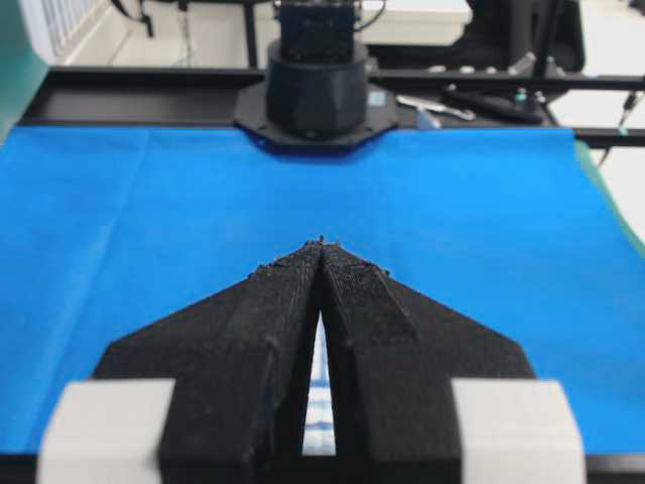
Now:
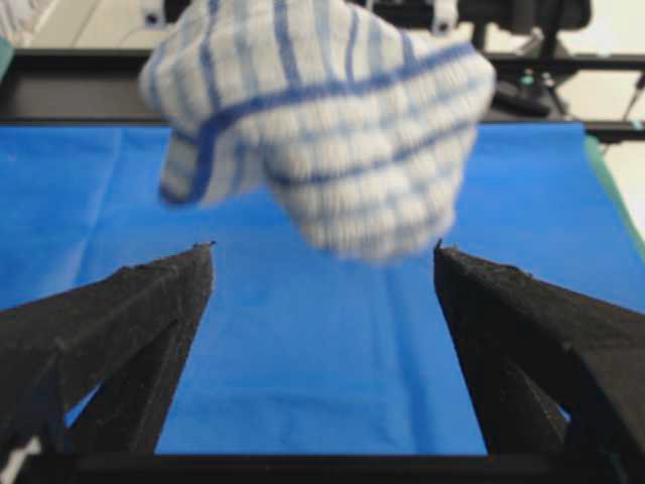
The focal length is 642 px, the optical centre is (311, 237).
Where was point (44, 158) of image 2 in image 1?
[77, 153]
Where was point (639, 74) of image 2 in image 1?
[627, 93]
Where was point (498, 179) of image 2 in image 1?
[492, 174]
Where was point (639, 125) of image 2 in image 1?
[625, 132]
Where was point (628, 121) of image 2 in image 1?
[614, 128]
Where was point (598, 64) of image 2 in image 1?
[586, 83]
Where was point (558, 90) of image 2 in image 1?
[550, 106]
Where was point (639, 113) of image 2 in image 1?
[627, 125]
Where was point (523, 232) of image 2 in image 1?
[515, 217]
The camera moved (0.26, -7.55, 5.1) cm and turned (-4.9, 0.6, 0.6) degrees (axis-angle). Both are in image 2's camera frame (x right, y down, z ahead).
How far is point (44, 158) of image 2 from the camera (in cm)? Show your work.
Match in image 1: (77, 153)
Lens distortion: small
Without the rotation = (77, 153) rotated by (4.9, -0.6, -0.6) degrees = (65, 98)
Parallax in y = 98 - 158 = -60 px
Pixels from centre = 98 - 237 = -139 px
Depth = (focal length × move down - pixels from centre × move ahead) / parallax = (642 × (-7.55) - (-139) × 5.1) / (-60) = (-4847.1 - (-708.9)) / (-60) = -4138.2 / (-60) = 69.0 cm
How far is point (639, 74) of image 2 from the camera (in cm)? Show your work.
Match in image 1: (627, 93)
Lens distortion: small
Without the rotation = (627, 93) rotated by (4.9, -0.6, -0.6) degrees = (624, 32)
Parallax in y = 32 - 74 = -42 px
Pixels from centre = 32 - 237 = -205 px
Depth = (focal length × move down - pixels from centre × move ahead) / parallax = (642 × (-7.55) - (-205) × 5.1) / (-42) = (-4847.1 - (-1045.5)) / (-42) = -3801.6 / (-42) = 90.5 cm
